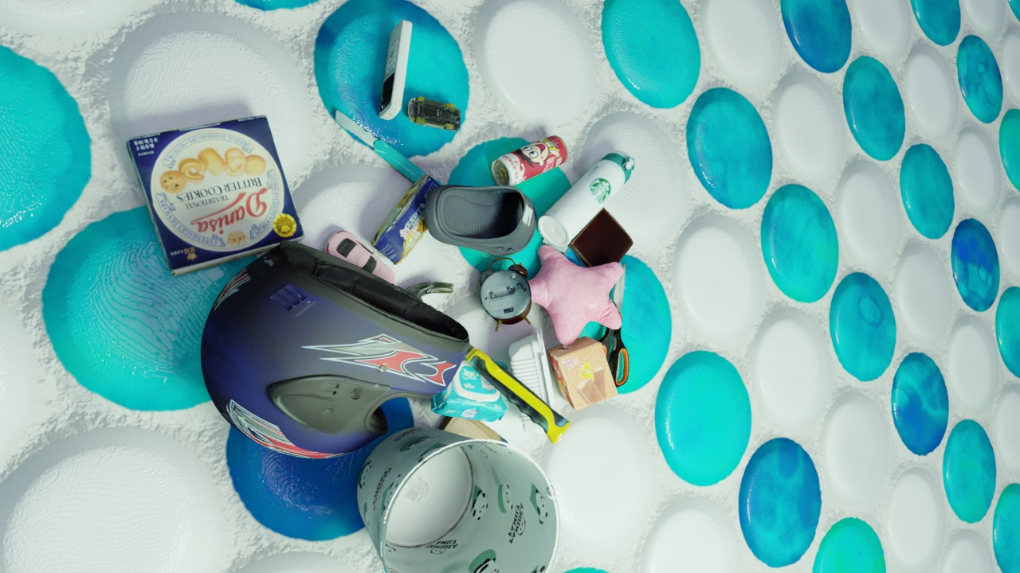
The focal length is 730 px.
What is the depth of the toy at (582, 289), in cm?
123.5
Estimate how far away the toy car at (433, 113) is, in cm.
116.6
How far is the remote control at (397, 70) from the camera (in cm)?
112.5
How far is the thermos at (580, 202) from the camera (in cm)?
129.2
